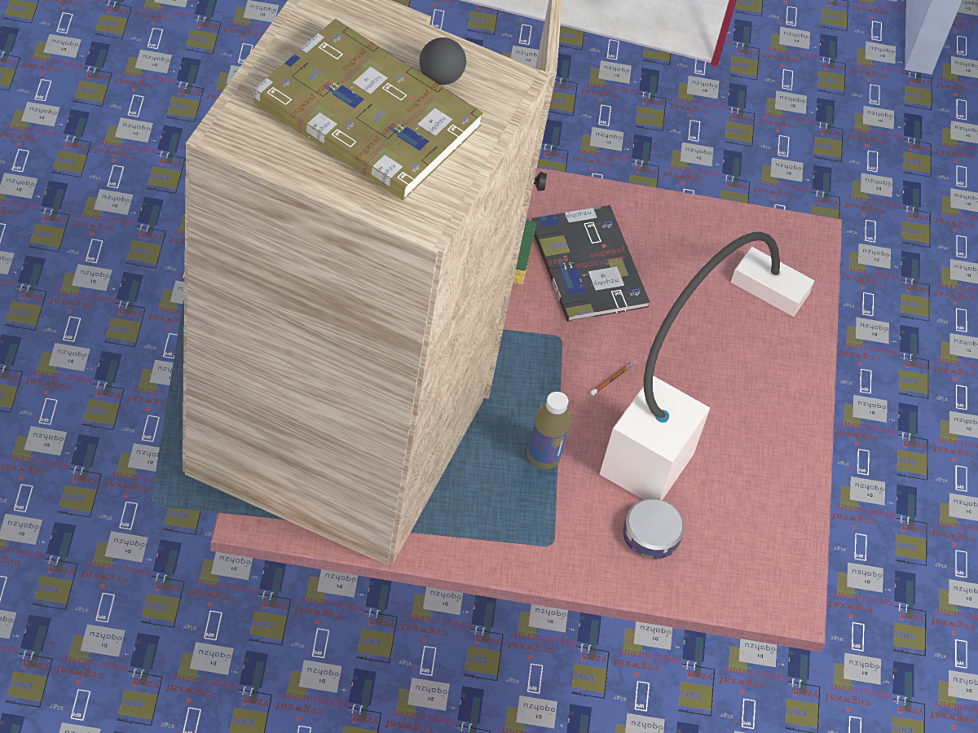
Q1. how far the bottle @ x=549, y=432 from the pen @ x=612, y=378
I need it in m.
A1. About 0.22m.

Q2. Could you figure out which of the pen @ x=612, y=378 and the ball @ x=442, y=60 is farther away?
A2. The pen.

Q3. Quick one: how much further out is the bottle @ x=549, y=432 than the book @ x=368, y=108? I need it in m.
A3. About 0.55m.

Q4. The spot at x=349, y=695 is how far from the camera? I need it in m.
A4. About 4.00m.

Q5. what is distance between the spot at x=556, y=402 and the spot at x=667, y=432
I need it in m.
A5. About 0.16m.

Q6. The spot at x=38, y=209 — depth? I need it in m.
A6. About 4.53m.

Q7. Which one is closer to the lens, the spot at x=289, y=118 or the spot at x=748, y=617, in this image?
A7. The spot at x=289, y=118.

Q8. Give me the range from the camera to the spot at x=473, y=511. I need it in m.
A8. About 3.25m.

